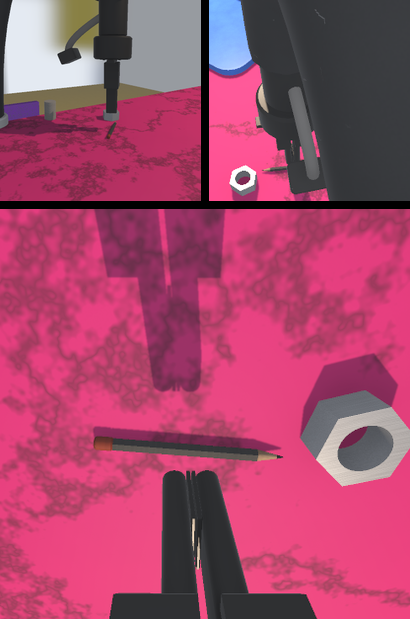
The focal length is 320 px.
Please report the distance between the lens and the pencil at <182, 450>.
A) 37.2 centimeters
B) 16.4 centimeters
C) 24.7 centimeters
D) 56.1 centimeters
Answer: B) 16.4 centimeters
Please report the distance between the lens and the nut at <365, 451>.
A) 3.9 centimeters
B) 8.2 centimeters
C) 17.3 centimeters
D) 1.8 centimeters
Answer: C) 17.3 centimeters
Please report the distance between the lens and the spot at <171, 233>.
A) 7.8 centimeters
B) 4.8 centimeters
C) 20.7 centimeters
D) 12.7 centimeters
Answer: D) 12.7 centimeters
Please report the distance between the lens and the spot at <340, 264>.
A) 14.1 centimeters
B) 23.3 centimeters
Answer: A) 14.1 centimeters
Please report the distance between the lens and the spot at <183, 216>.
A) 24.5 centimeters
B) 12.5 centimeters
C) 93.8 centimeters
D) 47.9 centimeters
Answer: B) 12.5 centimeters
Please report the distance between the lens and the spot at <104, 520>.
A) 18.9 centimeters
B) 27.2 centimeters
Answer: A) 18.9 centimeters
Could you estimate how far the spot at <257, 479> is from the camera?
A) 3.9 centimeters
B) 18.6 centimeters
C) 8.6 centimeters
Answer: B) 18.6 centimeters
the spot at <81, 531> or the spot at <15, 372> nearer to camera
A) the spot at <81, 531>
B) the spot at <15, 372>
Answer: B) the spot at <15, 372>
